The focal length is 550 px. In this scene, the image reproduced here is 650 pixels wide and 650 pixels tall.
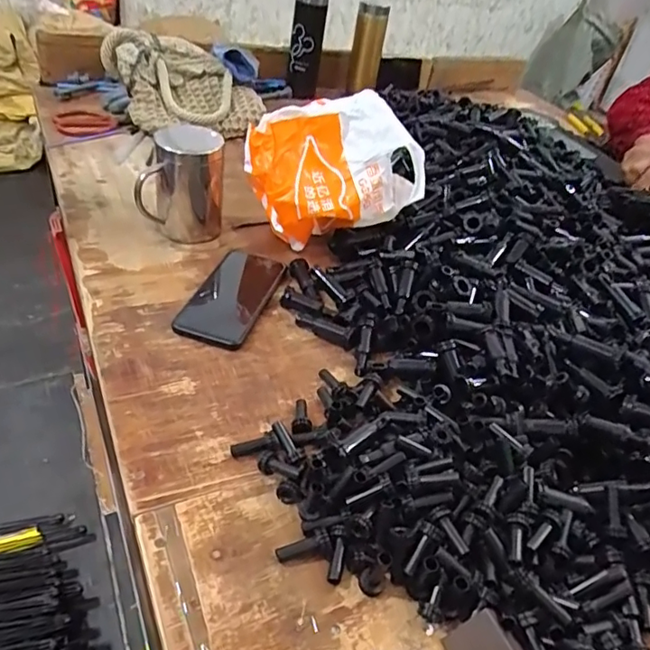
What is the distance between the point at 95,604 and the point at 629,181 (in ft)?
4.00

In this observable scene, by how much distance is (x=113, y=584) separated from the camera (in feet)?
3.51

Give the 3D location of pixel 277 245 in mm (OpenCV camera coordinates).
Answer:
(-61, -103, 709)

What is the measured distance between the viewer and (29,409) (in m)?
1.31

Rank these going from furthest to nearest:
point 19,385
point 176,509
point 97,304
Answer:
point 19,385, point 97,304, point 176,509

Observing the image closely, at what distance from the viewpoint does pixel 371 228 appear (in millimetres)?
693

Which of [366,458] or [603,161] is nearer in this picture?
[366,458]

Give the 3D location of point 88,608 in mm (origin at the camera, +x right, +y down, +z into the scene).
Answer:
(-435, 523, 1017)

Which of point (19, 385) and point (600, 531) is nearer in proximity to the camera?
point (600, 531)

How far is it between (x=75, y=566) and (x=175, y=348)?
0.77 metres

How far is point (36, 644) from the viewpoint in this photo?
881mm

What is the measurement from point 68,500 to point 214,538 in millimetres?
901

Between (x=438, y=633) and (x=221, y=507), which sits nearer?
(x=438, y=633)

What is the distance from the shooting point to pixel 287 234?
2.215ft

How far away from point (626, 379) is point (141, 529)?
430 mm

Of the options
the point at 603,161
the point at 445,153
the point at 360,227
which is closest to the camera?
the point at 360,227

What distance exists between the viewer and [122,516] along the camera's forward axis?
3.771 ft

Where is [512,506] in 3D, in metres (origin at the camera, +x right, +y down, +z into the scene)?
(0.140, 0.136, 0.414)

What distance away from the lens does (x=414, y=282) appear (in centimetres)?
62.0

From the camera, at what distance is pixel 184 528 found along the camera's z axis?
15.88 inches

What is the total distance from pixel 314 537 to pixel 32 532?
3.009 feet

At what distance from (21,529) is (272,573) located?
922mm

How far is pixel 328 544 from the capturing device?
400 mm
